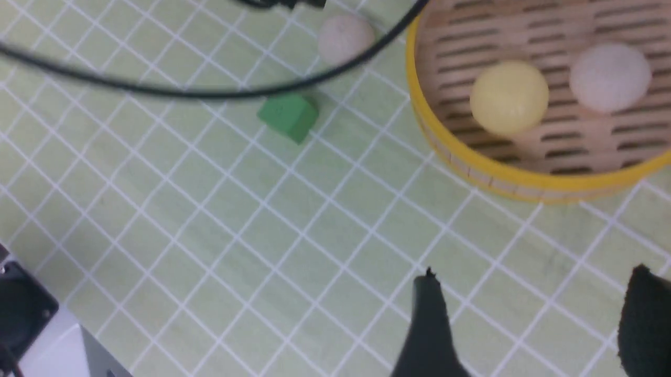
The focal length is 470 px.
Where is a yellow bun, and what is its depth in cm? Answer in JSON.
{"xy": [511, 92], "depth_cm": 34.2}
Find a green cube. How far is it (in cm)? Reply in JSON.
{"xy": [287, 113], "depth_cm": 40.7}
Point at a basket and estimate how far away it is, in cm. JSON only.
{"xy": [588, 153], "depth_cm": 35.4}
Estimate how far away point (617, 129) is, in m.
0.36
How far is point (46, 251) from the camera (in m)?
0.48
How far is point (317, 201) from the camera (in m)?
0.42
